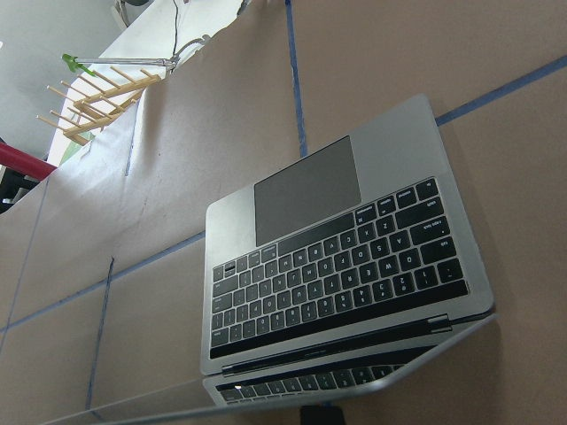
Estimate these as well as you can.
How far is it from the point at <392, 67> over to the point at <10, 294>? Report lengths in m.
~0.95 m
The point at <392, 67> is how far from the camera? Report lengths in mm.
~439 mm
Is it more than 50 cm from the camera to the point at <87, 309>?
Yes
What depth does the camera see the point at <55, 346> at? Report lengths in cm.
~69 cm
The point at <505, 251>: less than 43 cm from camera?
Yes
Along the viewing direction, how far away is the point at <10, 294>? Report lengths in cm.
~93 cm
